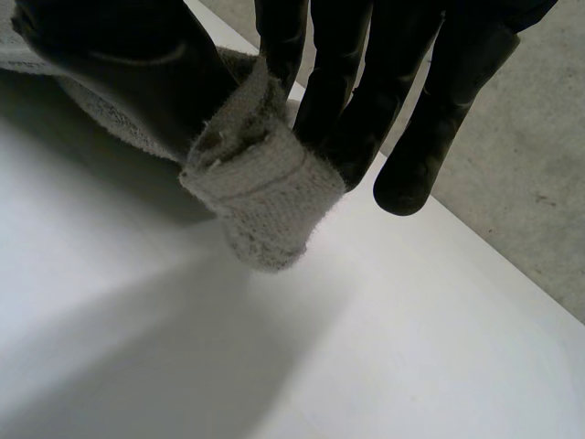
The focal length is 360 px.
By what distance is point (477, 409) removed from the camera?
24.8 cm

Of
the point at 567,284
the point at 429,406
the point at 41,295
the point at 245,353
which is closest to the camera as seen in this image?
the point at 41,295

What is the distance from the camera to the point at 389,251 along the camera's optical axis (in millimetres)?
359

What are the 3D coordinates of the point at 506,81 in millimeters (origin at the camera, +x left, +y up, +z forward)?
(-336, 208, 551)

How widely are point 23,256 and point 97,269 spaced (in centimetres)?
2.9

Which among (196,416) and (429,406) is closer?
(196,416)

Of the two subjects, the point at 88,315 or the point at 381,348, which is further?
the point at 381,348

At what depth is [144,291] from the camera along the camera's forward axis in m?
0.172

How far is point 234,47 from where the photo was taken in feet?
2.222

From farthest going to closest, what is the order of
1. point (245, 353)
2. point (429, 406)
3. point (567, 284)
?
1. point (567, 284)
2. point (429, 406)
3. point (245, 353)

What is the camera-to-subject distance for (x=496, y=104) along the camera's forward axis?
565mm

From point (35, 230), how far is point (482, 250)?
580 millimetres

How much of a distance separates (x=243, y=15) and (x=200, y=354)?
770 mm

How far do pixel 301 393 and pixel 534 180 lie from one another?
557mm

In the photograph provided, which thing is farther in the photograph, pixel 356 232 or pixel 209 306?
pixel 356 232

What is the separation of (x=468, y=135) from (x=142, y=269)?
0.579 m

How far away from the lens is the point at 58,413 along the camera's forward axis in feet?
0.396

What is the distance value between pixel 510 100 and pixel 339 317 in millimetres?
507

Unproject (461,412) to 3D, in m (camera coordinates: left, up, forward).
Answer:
(-0.114, -0.130, 0.236)

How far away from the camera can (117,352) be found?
146 mm

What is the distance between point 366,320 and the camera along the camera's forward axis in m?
0.253

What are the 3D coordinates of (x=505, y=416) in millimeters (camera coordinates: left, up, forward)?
(-157, -146, 260)

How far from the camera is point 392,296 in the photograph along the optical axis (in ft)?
0.970
